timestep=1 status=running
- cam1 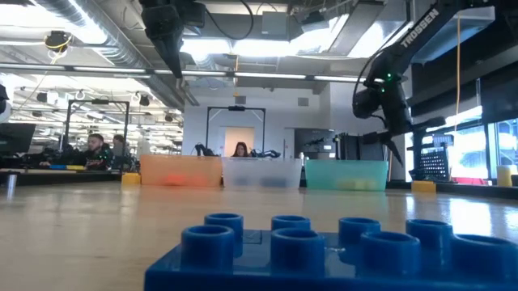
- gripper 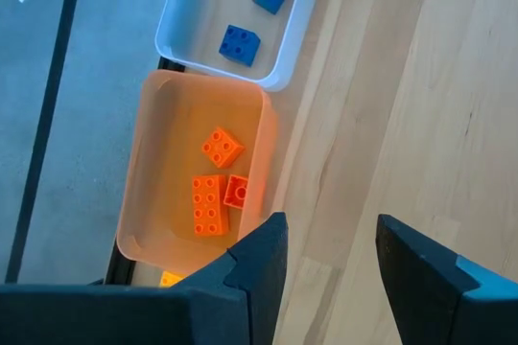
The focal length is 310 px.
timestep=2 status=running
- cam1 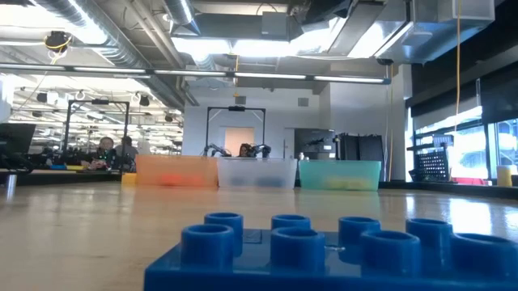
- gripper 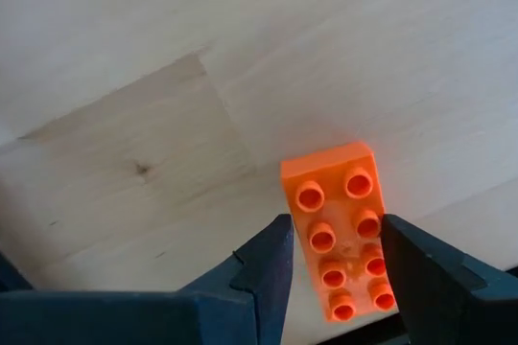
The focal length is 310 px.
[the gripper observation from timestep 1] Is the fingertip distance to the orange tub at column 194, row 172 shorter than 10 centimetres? no
